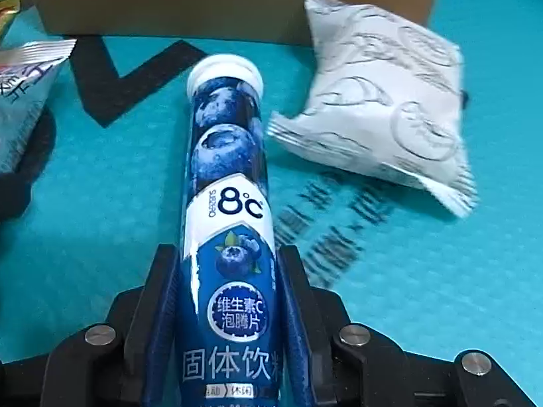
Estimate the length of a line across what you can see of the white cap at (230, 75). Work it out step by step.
Physical span: about 3.0 cm
Endpoints: (188, 77), (261, 75)
Span in the image = sqrt((261 - 188)^2 + (77 - 75)^2) = 73 px
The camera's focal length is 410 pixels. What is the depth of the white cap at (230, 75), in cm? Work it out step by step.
Distance from the camera = focal length * physical span / span in the image = 410 * 3.0 / 73 = 16.8 cm
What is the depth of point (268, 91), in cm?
20.1
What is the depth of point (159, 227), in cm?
15.9
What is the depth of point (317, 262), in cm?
14.7
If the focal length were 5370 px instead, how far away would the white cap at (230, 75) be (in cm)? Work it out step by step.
Distance from the camera = focal length * physical span / span in the image = 5370 * 3.0 / 73 = 220.7 cm
